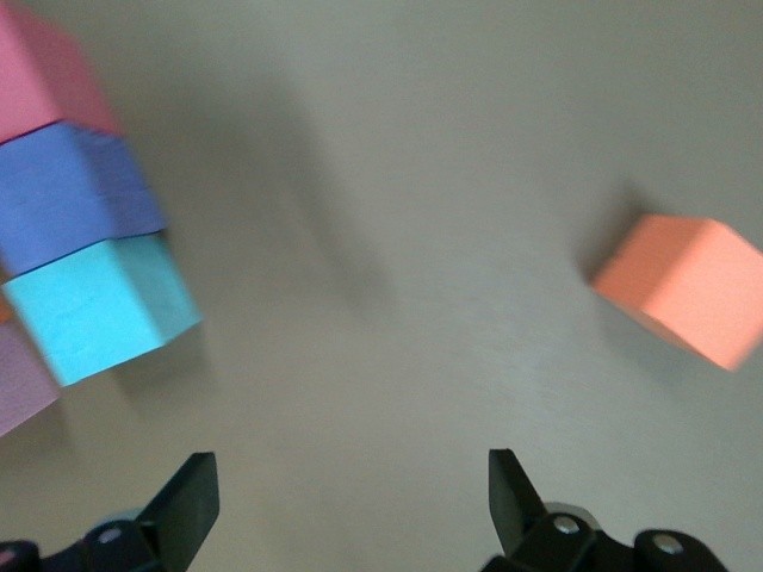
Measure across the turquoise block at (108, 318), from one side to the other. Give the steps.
Physical span ≈ 6.0 cm
Edges: (79, 250), (126, 360)
Span in pixels = √((126 - 79)² + (360 - 250)²) = 120 px
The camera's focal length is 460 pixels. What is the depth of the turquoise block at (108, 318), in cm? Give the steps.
Depth = focal length × physical span / span in pixels = 460 × 6.0 / 120 = 23.0 cm
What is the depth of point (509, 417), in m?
0.317
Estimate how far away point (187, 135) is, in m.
0.277
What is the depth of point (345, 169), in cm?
28.3
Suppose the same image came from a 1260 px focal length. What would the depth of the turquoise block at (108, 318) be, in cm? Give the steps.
Depth = focal length × physical span / span in pixels = 1260 × 6.0 / 120 = 63.0 cm
